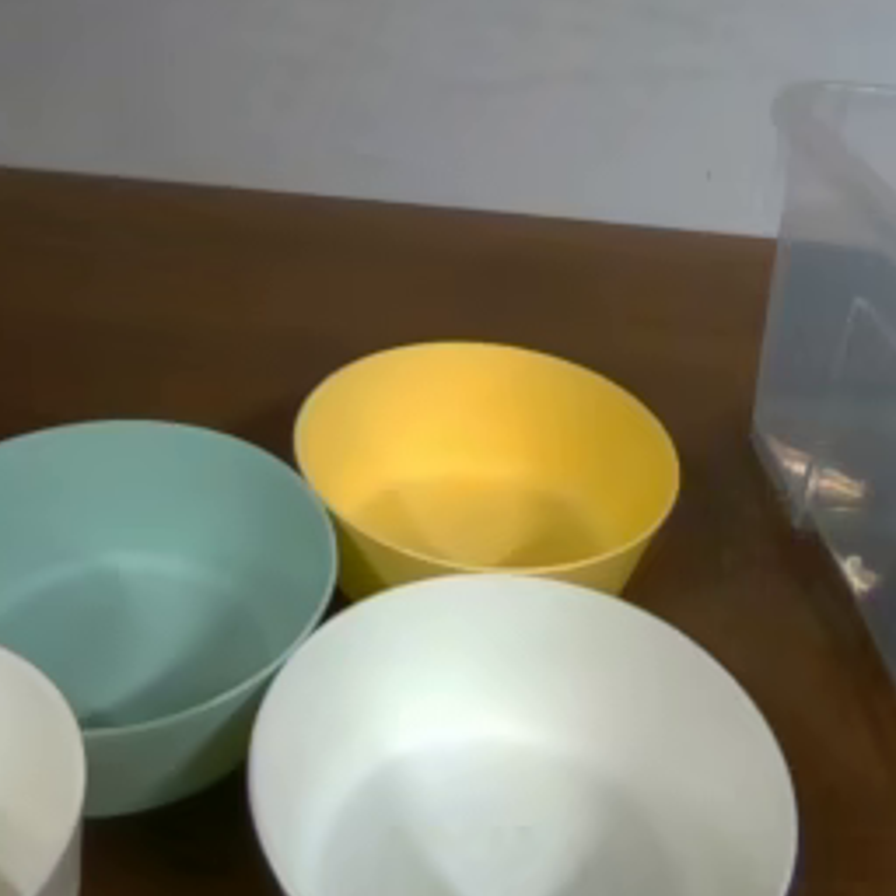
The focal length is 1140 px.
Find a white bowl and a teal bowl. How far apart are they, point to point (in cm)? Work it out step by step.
White bowl: pixel (530, 803), depth ~ 28.7 cm
Teal bowl: pixel (117, 547), depth ~ 34.8 cm
Difference across the image ~ 13.4 cm
Depth difference = 34.8 - 28.7 = 6.1 cm
Distance = sqrt(difference across the image**2 + depth difference**2) = sqrt(13.4**2 + 6.1**2) = 14.7 cm
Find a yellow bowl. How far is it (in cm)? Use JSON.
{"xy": [491, 463], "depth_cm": 40.9}
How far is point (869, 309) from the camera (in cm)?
33.6
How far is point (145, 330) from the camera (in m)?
0.487
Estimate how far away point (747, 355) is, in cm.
51.5
